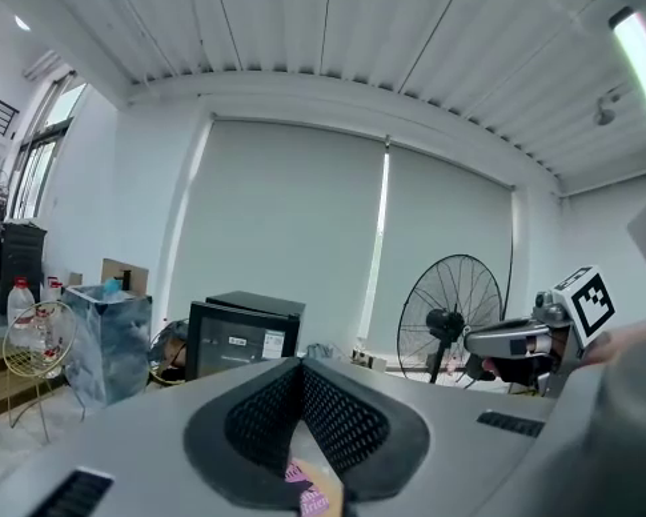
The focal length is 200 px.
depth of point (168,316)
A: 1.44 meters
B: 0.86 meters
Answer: A
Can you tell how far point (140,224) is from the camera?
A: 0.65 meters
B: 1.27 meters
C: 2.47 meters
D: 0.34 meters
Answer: B
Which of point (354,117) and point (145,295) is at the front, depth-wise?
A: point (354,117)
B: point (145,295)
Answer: B
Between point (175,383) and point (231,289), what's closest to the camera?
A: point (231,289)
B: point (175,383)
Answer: B
